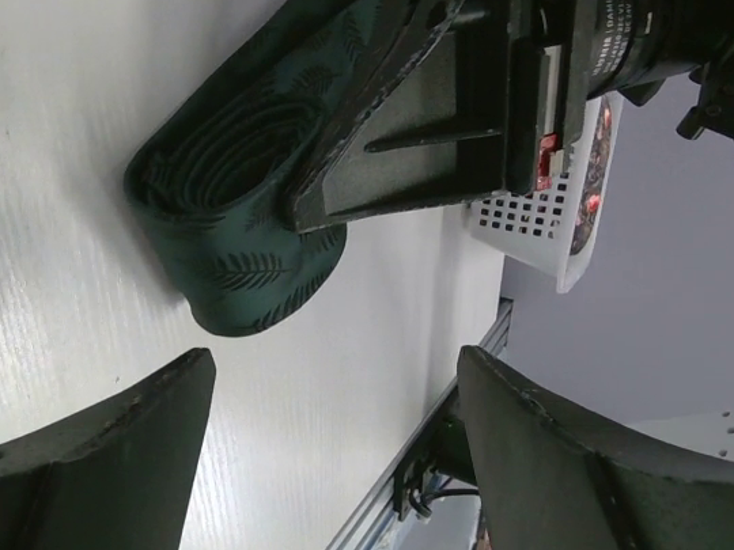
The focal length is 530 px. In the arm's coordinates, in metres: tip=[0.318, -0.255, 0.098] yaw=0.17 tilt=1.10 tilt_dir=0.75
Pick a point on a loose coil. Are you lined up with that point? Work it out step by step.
Loose coil: at (239, 224)
Spot straight below the gripper: (118, 298)
Gap right in the picture ≈ 0.020 m
Gap up in the picture ≈ 0.029 m
Picture right, in the arm's axes = (cos(yaw), sin(yaw)) = (cos(0.17), sin(0.17)) = (0.986, 0.169)
Picture up, in the arm's axes = (-sin(yaw), cos(yaw)) = (-0.169, 0.986)
Move = gap right · picture right + gap up · picture up = 0.020 · (0.986, 0.169) + 0.029 · (-0.169, 0.986) = (0.015, 0.032) m
New position = tip + move = (0.318, -0.255) + (0.015, 0.032) = (0.333, -0.223) m
Distance to move = √(0.015² + 0.032²) = 0.035 m
Lined up (within 0.02 m)? 0.035 ≥ 0.02, so no
